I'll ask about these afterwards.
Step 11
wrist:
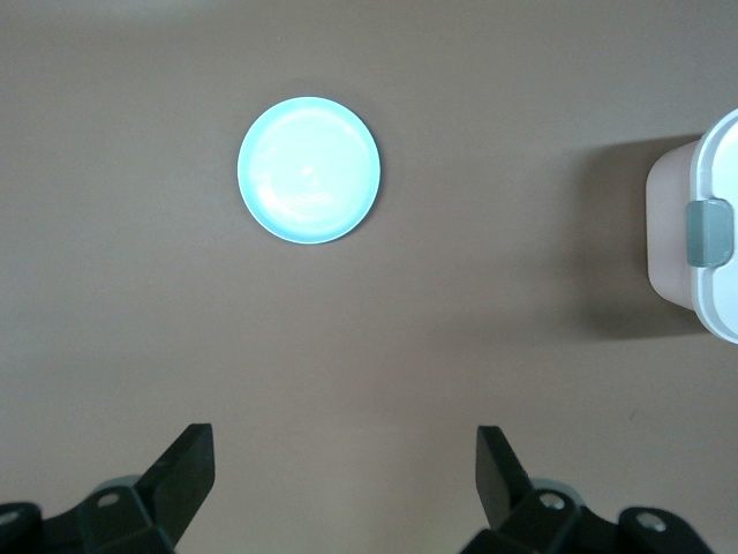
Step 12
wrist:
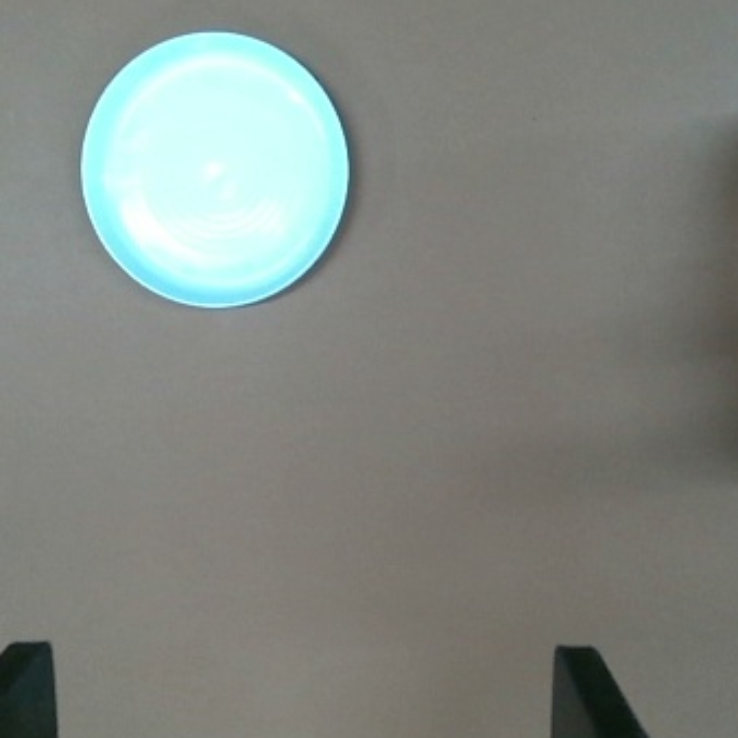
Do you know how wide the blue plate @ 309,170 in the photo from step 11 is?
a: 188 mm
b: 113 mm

a

